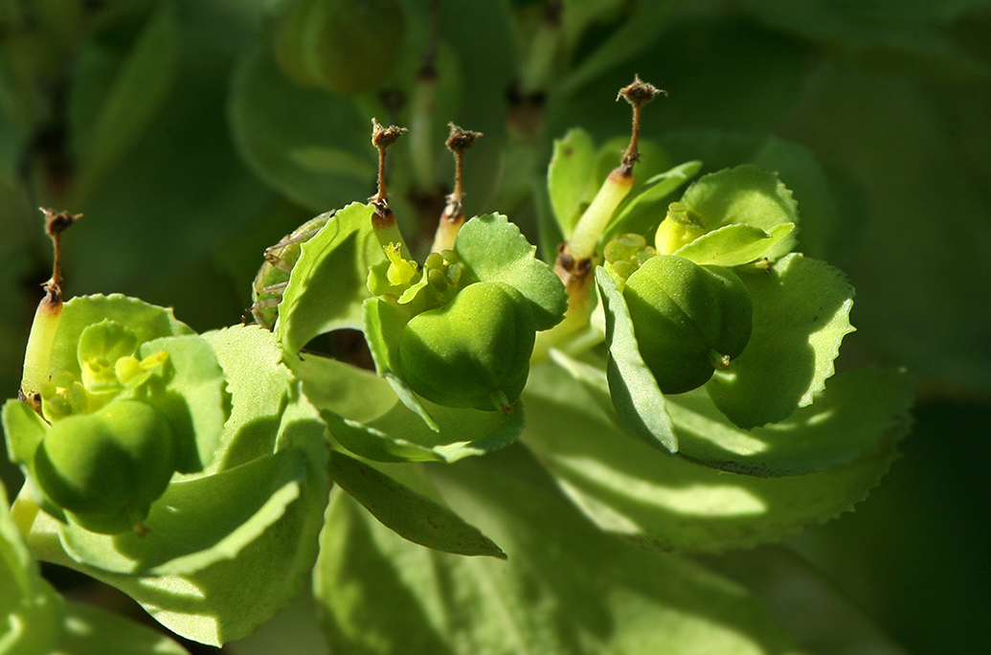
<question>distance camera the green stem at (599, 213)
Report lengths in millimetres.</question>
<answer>52 mm</answer>
